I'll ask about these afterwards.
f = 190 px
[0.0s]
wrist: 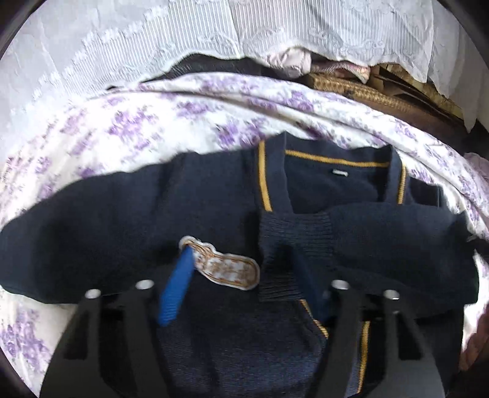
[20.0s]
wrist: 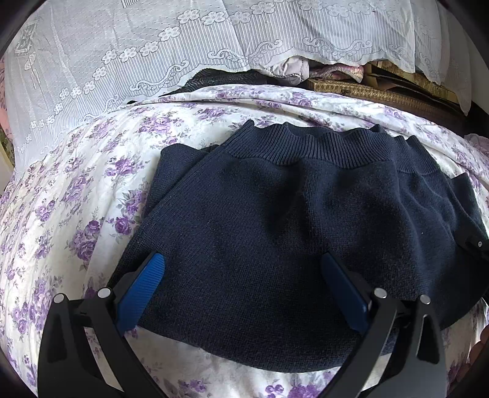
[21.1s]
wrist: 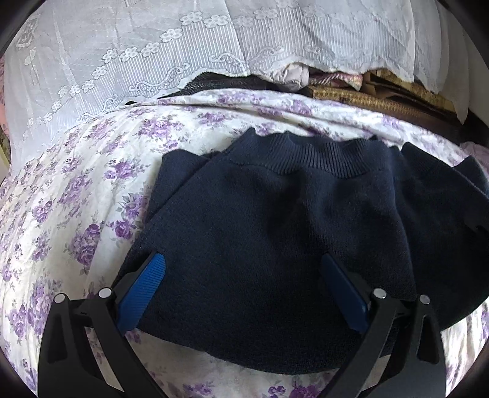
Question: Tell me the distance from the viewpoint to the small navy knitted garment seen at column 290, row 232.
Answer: 0.126 m.

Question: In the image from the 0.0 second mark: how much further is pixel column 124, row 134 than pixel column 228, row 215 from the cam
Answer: 0.054 m.

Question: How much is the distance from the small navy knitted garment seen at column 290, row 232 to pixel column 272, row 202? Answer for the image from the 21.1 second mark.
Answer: 0.030 m.

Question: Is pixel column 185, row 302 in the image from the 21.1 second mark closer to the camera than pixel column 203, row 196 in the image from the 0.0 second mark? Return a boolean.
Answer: True

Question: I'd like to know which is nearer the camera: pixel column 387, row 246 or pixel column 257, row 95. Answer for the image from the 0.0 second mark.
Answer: Pixel column 387, row 246.

